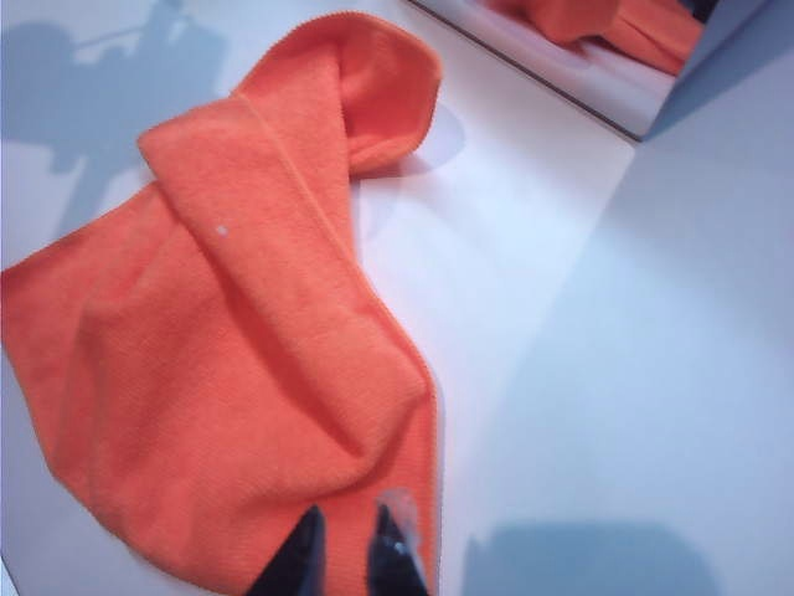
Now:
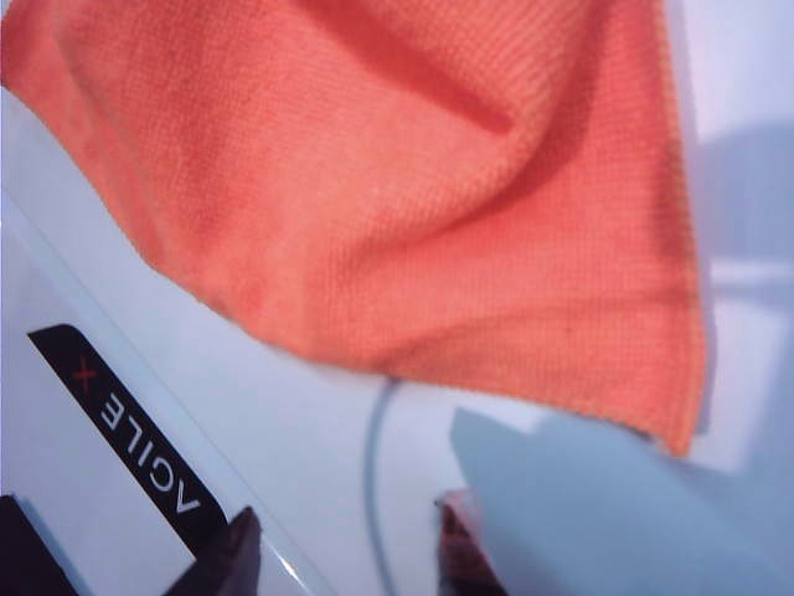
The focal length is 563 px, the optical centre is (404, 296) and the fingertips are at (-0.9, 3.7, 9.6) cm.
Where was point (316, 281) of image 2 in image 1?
[216, 516]
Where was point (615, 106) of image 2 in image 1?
[409, 457]
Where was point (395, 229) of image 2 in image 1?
[281, 493]
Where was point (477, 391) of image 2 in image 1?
out of view
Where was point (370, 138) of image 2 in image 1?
[274, 432]
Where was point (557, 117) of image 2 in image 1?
[382, 456]
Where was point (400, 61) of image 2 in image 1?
[303, 396]
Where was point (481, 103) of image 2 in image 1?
[349, 439]
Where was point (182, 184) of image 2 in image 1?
[131, 426]
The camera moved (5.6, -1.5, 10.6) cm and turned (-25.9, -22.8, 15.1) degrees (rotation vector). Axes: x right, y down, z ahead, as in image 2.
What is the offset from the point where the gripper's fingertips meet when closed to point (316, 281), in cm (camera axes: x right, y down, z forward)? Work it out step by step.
Match in image 1: (216, 516)
Lens distortion: small
With the camera's turn undone = (216, 516) rotated by (25.9, 22.8, -15.1) degrees = (477, 256)
Disparity in x = 477 - 316 = 161 px
Pixels from centre = 477 - 404 = 73 px
Depth = (focal length * move right - pixels from centre * move ahead) / disparity = (563 * 5.6 - 73 * 10.6) / 161 = (3152.8 - 773.8) / 161 = 2379 / 161 = 14.8 cm
Right of the camera = (x - centre x) * depth / focal length = (316 - 404) * 14.8 / 563 = -2.3 cm
Down from the camera = (y - centre y) * depth / focal length = (281 - 296) * 14.8 / 563 = -0.4 cm
From the fingertips = (right, down, depth) - fingertips = (-2.3, -0.4, 14.8) - (-0.9, 3.7, 9.6) = (-1.4, -4.1, 5.2) cm
Is that point where the fingertips would close? no
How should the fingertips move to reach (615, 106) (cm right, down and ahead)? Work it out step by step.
Match in image 1: (409, 457)
Lens distortion: small
With the camera's turn undone = (409, 457) rotated by (25.9, 22.8, -15.1) degrees = (656, 160)
Disparity in y = 160 - 106 = 54 px
Pixels from centre = 160 - 296 = -136 px
Depth = (focal length * move down - pixels from centre * move ahead) / disparity = (563 * (-1.5) - (-136) * 10.6) / 54 = (-844.5 - (-1441.6)) / 54 = 597.1 / 54 = 11.1 cm
Right of the camera = (x - centre x) * depth / focal length = (615 - 404) * 11.1 / 563 = 4.2 cm
Down from the camera = (y - centre y) * depth / focal length = (106 - 296) * 11.1 / 563 = -3.7 cm
From the fingertips = (right, down, depth) - fingertips = (4.2, -3.7, 11.1) - (-0.9, 3.7, 9.6) = (5.1, -7.4, 1.5) cm
Is that point where the fingertips would close? no
